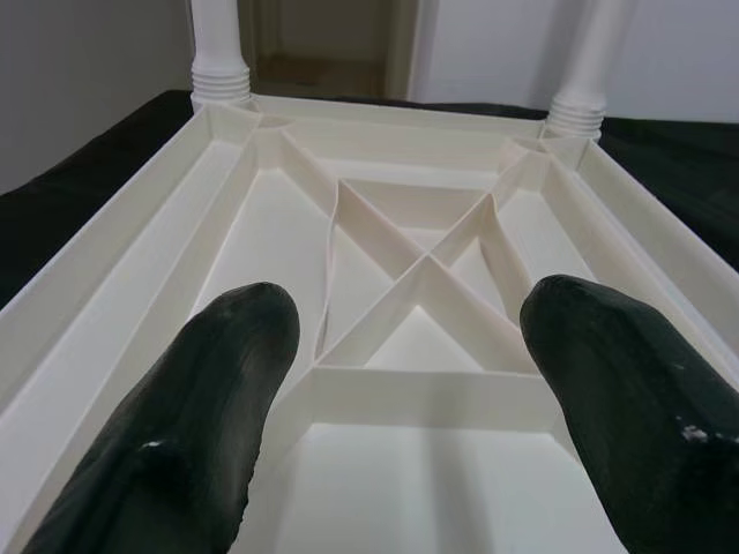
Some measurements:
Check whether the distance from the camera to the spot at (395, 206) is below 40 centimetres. Yep.
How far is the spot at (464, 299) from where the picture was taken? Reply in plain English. Roughly 21.1 centimetres.
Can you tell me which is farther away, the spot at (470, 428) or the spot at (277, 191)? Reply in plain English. The spot at (277, 191), I'd say.
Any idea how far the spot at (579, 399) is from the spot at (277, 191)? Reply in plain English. Somewhere around 28.3 centimetres.
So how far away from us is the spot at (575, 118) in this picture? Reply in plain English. Roughly 40.8 centimetres from the viewpoint.
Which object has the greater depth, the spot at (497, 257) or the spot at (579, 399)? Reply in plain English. The spot at (497, 257), I'd say.
